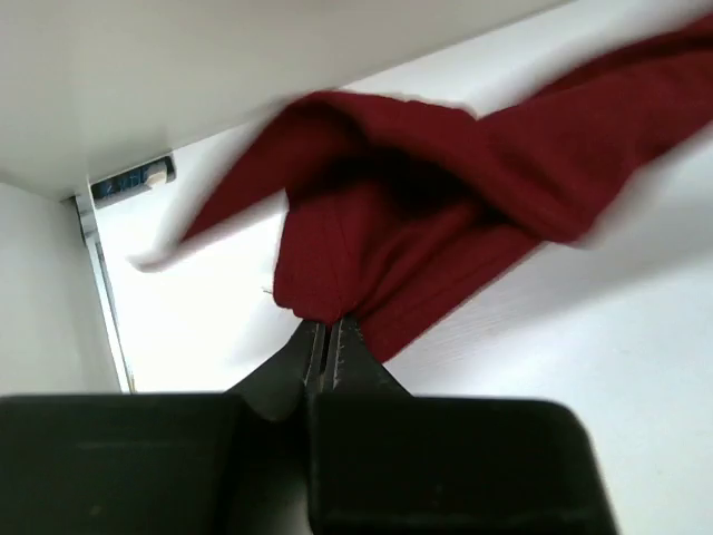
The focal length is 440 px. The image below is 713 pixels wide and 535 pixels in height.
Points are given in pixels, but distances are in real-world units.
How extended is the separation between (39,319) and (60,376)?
0.214ft

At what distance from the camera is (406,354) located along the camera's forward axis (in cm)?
46.6

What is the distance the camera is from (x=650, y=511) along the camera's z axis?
16.62 inches

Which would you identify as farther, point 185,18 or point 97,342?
point 97,342

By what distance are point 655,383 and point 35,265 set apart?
67.0cm

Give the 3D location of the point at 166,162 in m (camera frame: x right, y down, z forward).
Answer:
(-0.218, -0.132, 0.524)

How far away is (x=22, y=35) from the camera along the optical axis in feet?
1.057

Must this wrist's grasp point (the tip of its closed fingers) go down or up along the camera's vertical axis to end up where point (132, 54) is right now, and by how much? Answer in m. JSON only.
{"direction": "up", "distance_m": 0.204}

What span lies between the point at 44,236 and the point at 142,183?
127 mm

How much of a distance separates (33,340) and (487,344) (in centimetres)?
47.2

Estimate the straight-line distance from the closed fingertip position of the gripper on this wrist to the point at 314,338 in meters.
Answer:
0.036

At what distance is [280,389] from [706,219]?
540 millimetres

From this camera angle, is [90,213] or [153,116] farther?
[90,213]

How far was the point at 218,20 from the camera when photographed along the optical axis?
14.81 inches

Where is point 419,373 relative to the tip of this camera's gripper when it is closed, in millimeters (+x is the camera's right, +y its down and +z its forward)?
(81, 91, 313)

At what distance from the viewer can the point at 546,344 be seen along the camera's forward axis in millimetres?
452

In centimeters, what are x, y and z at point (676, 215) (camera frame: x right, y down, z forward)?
(34.5, -5.9, 45.4)

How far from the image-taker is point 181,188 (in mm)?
519

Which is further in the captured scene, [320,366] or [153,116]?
[153,116]

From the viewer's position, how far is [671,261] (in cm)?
44.8

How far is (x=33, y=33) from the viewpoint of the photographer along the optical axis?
324mm

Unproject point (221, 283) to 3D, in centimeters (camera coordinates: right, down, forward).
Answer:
(-14.5, 1.4, 49.9)

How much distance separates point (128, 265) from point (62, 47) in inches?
9.62

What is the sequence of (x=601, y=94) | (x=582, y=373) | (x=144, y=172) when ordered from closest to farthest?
(x=601, y=94) < (x=582, y=373) < (x=144, y=172)

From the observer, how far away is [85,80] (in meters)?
0.382

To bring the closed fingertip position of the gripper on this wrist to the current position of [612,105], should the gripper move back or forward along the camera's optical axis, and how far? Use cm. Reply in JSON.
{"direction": "forward", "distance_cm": 5.2}

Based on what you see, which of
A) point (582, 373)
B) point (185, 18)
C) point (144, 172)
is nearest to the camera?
point (185, 18)
